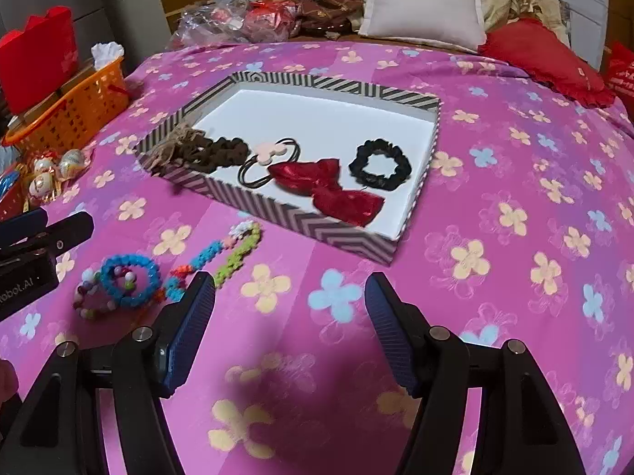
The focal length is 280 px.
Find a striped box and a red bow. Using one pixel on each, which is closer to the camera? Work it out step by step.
Striped box: pixel (352, 239), depth ≈ 20.1 cm
Red bow: pixel (311, 179), depth ≈ 25.1 cm
Compare the depths: 20.1 < 25.1
Answer: striped box
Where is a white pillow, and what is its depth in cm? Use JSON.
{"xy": [416, 3], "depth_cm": 63.0}
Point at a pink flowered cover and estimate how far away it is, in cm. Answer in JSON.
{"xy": [525, 236], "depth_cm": 18.9}
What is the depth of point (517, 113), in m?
0.320
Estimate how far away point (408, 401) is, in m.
0.133
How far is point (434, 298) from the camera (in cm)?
17.8
